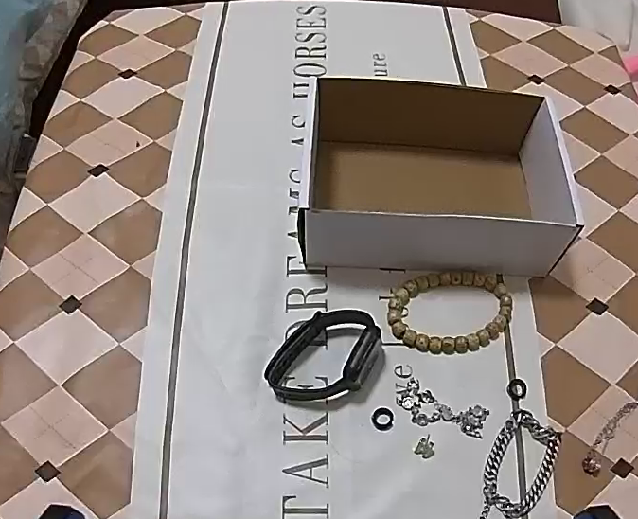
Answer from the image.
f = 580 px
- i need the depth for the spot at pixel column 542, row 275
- Maybe 0.406 m.
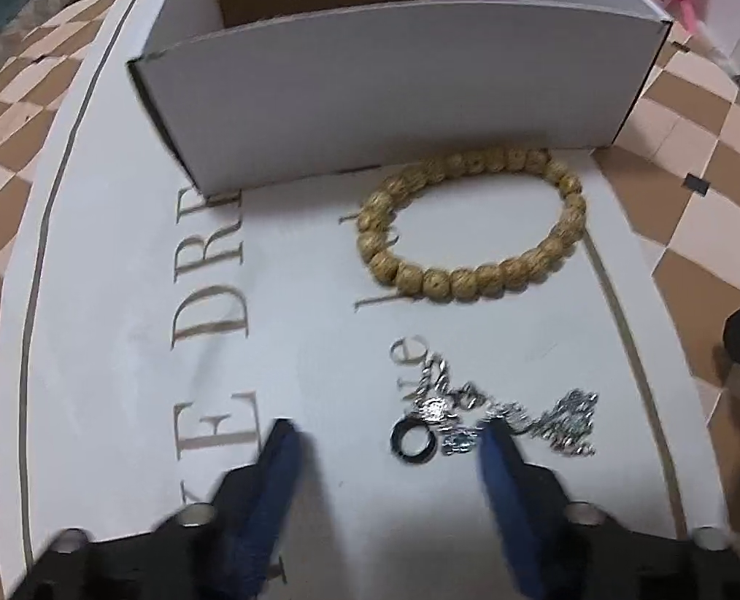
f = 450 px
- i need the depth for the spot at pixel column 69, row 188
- Maybe 0.178 m.
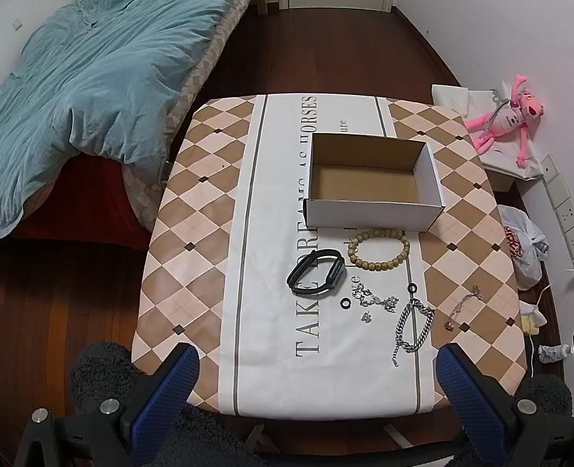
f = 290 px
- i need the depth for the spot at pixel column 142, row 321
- Maybe 0.357 m.
